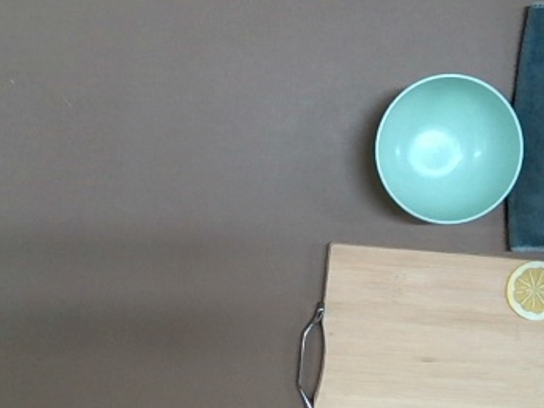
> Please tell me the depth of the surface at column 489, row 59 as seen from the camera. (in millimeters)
About 584 mm.
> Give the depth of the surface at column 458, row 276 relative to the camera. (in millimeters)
I'd say 587 mm.
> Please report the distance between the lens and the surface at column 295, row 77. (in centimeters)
58.3 cm or so.
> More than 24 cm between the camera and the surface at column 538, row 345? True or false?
true
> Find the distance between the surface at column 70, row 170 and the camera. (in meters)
It's about 0.585 m away.
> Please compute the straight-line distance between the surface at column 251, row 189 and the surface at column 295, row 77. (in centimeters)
Approximately 11.5 cm.
